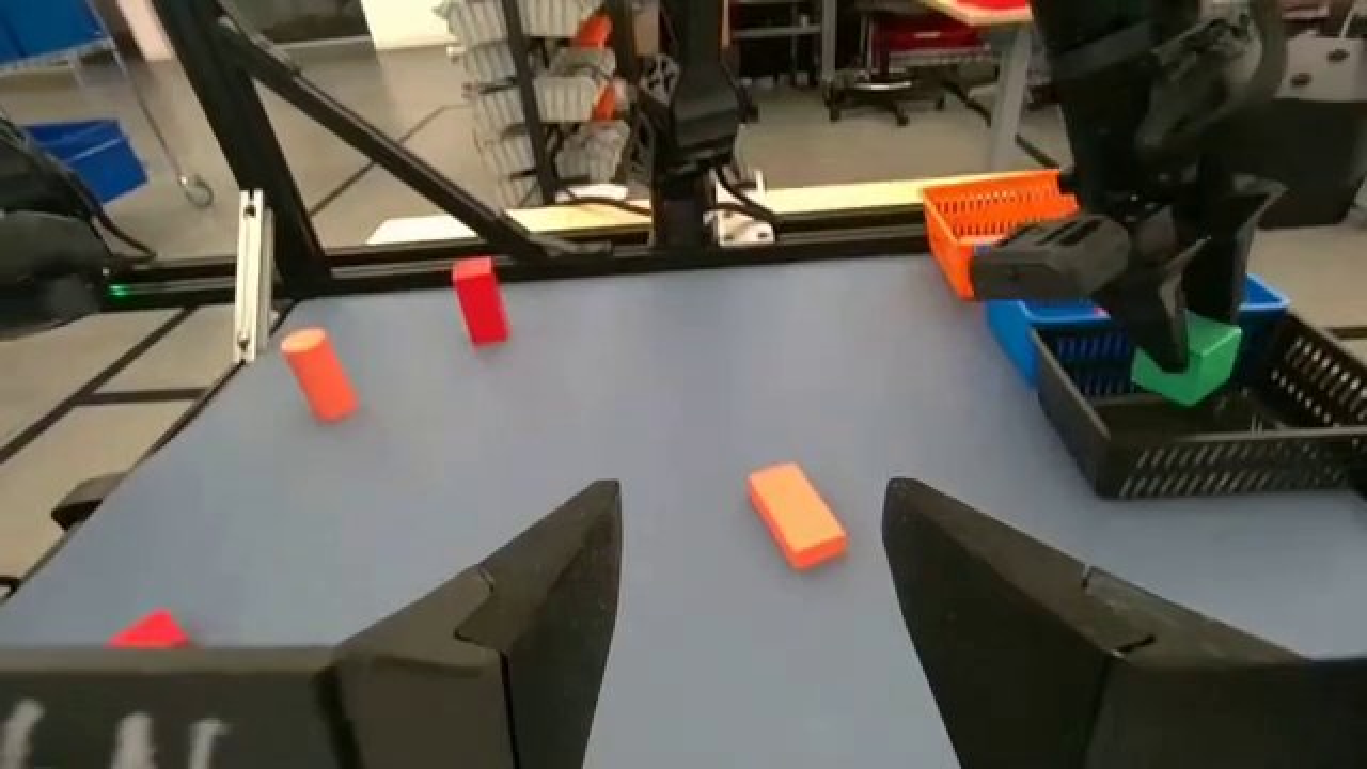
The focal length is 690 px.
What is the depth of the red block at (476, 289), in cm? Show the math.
Physical span: about 6.6 cm
Edges: (469, 258), (489, 341)
Apparent span = sqrt((489 - 469)^2 + (341 - 258)^2) = 85 px
Depth = focal length * physical span / apparent span = 690 * 6.6 / 85 = 53.6 cm
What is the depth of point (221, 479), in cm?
44.1
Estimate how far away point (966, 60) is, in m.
3.613
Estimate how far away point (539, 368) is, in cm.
51.8
